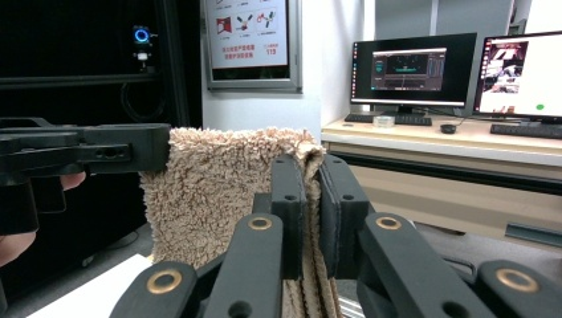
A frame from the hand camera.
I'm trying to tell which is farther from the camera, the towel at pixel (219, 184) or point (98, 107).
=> point (98, 107)
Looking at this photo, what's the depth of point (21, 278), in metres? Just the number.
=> 1.28
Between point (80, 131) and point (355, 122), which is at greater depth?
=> point (355, 122)
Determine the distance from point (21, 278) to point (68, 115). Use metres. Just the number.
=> 0.76
